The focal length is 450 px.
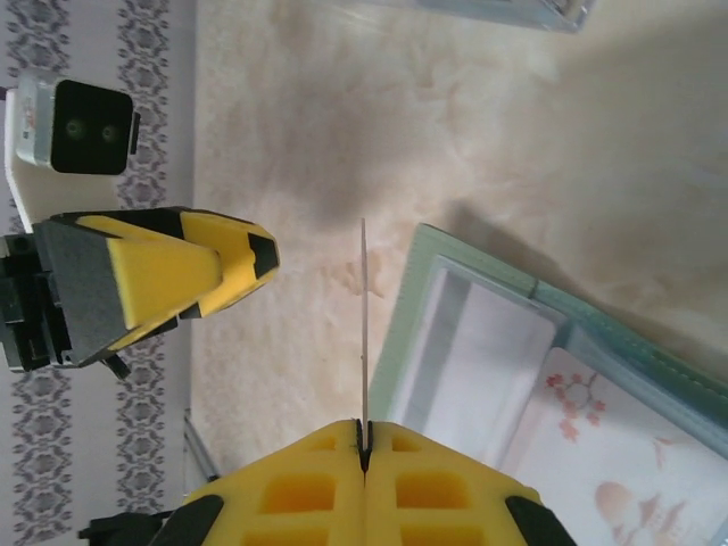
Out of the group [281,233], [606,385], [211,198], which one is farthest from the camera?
[211,198]

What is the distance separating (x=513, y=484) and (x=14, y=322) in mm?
209

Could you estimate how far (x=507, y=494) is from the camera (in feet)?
0.207

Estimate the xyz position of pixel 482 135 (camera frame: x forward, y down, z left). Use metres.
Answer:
(0.186, -0.059, -0.049)

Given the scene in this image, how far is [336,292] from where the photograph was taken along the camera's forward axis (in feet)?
0.975

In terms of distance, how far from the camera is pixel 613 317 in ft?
0.458

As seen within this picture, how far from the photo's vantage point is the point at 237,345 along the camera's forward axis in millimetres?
495

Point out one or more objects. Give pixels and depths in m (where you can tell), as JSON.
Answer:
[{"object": "white card", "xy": [364, 330]}, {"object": "open card holder", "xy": [400, 342], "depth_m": 0.207}]

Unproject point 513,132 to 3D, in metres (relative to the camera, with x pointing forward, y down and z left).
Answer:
(0.172, -0.056, -0.058)

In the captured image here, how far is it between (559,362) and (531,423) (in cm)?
2.8

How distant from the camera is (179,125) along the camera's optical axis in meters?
0.724

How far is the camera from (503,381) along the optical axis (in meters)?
0.165

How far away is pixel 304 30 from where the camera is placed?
13.31 inches

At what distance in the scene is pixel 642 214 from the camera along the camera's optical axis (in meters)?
0.132

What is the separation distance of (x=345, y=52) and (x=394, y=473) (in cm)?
27.8

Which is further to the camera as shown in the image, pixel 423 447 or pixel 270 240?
pixel 270 240

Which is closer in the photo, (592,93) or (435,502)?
(435,502)

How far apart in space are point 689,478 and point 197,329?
0.663 m
